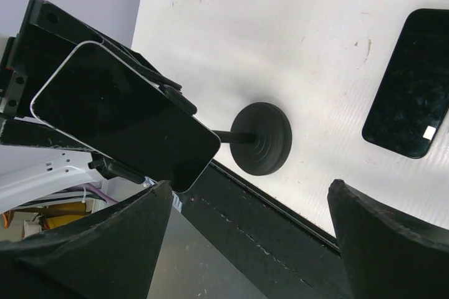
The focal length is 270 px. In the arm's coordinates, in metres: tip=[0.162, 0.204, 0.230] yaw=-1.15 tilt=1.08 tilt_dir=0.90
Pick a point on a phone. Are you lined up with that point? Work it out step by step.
Phone: at (441, 33)
Spot straight below the gripper: (367, 167)
Offset right in the image: about 0.077 m
Offset up in the image: about 0.136 m
Image right, in the arm's axes = (cos(yaw), sin(yaw)) = (cos(-1.15), sin(-1.15)) = (0.408, -0.913)
Image up, in the arm's axes = (-sin(yaw), cos(yaw)) = (0.913, 0.408)
Move = offset right * image right + offset up * image up = 0.077 * (0.408, -0.913) + 0.136 * (0.913, 0.408) = (0.156, -0.015) m
Target = tip + move = (0.162, 0.204) + (0.156, -0.015) = (0.318, 0.189) m
Distance to move = sqrt(0.156^2 + (-0.015)^2) = 0.157 m
Lined up (within 0.02 m)? 0.157 >= 0.02, so no
